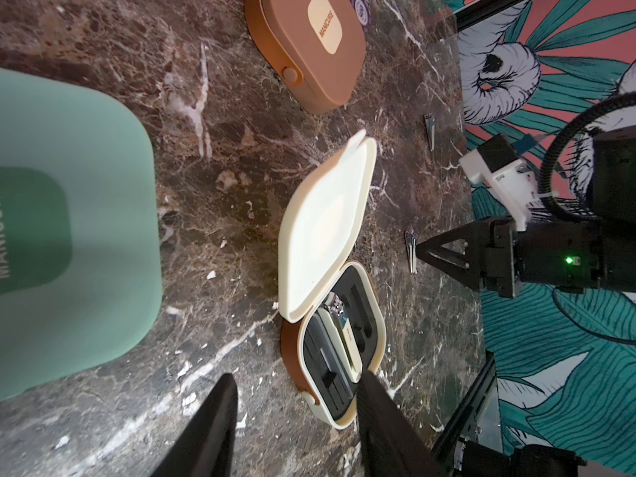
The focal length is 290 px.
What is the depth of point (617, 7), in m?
0.51
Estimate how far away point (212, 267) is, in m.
0.18
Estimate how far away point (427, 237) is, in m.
0.43
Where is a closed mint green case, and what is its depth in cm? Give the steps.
Pixel: (25, 197)
Edge pixels: (27, 75), (27, 388)
Size in the image = 388 - 75 = 313 px
True size ≈ 10.5 cm
Depth = focal length * true size / size in the image = 290 * 10.5 / 313 = 9.7 cm
